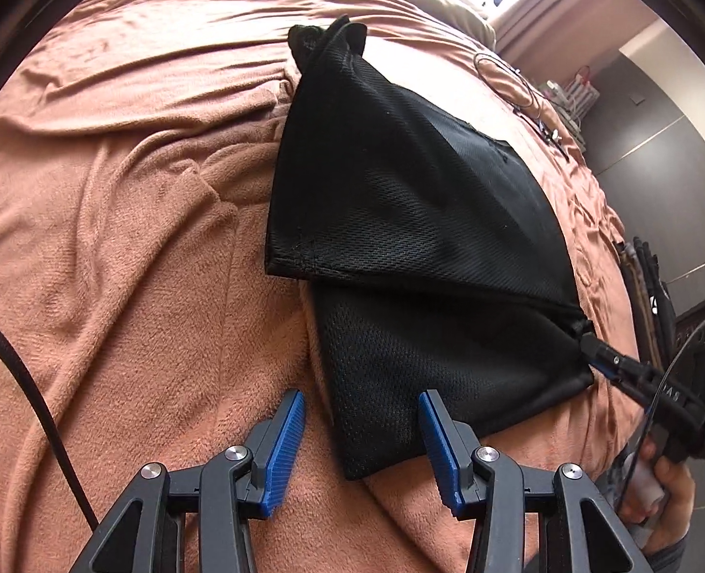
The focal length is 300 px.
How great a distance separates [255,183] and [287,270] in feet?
0.216

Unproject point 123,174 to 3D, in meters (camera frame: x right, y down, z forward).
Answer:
(-0.119, -0.062, 0.111)

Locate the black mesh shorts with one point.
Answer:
[405,235]

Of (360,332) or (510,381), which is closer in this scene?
(360,332)

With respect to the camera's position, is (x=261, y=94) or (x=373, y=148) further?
(x=261, y=94)

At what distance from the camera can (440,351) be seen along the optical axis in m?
0.126

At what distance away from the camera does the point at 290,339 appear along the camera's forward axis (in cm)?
12.2

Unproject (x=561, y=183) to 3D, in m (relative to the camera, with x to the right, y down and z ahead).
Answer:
(0.343, -0.181, 0.380)

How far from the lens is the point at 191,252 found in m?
0.118

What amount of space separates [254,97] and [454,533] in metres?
0.290

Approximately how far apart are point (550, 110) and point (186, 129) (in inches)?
32.19

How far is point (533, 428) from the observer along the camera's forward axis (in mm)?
151

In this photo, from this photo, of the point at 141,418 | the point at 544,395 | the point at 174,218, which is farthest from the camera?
the point at 544,395

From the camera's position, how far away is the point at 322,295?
11.8cm

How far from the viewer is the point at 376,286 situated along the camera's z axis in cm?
12.0

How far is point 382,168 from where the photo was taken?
0.127 metres

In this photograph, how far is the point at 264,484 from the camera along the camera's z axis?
64 millimetres

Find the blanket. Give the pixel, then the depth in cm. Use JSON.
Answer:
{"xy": [114, 224], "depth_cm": 10.4}

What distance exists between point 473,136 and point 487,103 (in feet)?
0.771
